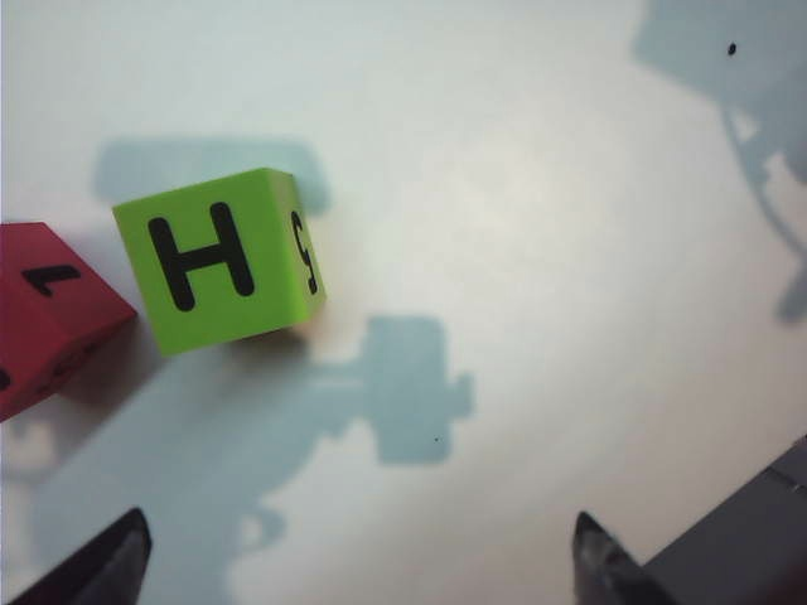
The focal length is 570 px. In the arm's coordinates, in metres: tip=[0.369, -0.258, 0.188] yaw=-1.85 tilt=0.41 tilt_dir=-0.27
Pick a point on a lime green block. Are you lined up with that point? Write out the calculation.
Lime green block: at (220, 248)
Going straight down, the gripper lands at: (393, 358)
Gap right in the image ≈ -0.054 m
Gap up in the image ≈ 0.045 m
Image right, in the arm's axes = (cos(yaw), sin(yaw)) = (cos(-1.85), sin(-1.85)) = (-0.276, -0.961)
Image up, in the arm's axes = (-sin(yaw), cos(yaw)) = (0.961, -0.276)
Move = gap right * image right + gap up * image up = -0.054 * (-0.276, -0.961) + 0.045 * (0.961, -0.276) = (0.058, 0.039) m
Goal = tip + move = (0.369, -0.258) + (0.058, 0.039) = (0.427, -0.219) m
Length of the move = sqrt(0.058^2 + 0.039^2) = 0.070 m
Lined up (within 0.02 m)? 0.070 >= 0.02, so no
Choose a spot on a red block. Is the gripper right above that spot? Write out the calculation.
Red block: at (59, 309)
Going straight down, the gripper lands at: (393, 358)
Gap right in the image ≈ -0.112 m
Gap up in the image ≈ 0.023 m
Image right, in the arm's axes = (cos(yaw), sin(yaw)) = (cos(-1.85), sin(-1.85)) = (-0.276, -0.961)
Image up, in the arm's axes = (-sin(yaw), cos(yaw)) = (0.961, -0.276)
Move = gap right * image right + gap up * image up = -0.112 * (-0.276, -0.961) + 0.023 * (0.961, -0.276) = (0.053, 0.101) m
Goal = tip + move = (0.369, -0.258) + (0.053, 0.101) = (0.422, -0.157) m
Length of the move = sqrt(0.053^2 + 0.101^2) = 0.114 m
Lined up (within 0.02 m)? 0.114 >= 0.02, so no
